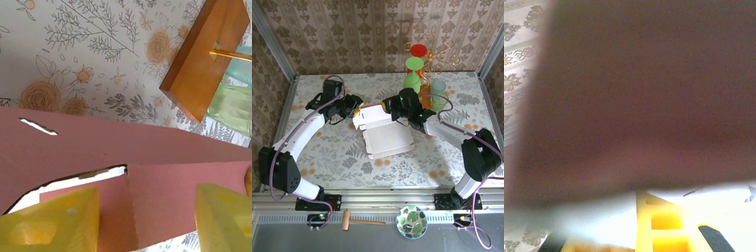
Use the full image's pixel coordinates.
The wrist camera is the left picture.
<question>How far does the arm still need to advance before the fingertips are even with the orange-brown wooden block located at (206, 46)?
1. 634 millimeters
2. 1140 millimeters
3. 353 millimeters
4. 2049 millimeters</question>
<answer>3. 353 millimeters</answer>
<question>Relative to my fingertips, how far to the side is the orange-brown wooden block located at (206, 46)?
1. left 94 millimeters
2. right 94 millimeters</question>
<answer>2. right 94 millimeters</answer>
